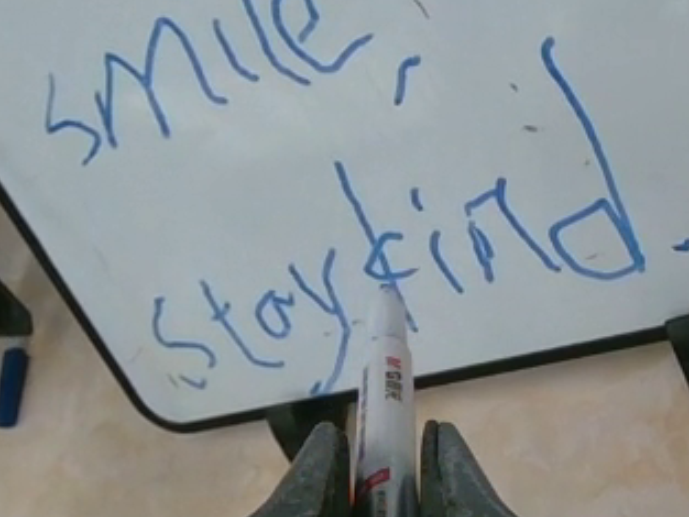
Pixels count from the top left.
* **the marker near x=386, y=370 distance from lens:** 17 centimetres.
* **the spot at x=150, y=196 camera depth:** 35 centimetres.
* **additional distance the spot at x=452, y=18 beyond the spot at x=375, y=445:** 14 centimetres.
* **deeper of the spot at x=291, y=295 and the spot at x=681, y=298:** The spot at x=291, y=295.
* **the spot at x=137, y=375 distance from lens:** 40 centimetres.
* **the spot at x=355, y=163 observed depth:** 31 centimetres.
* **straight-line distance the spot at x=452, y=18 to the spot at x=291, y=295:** 12 centimetres.
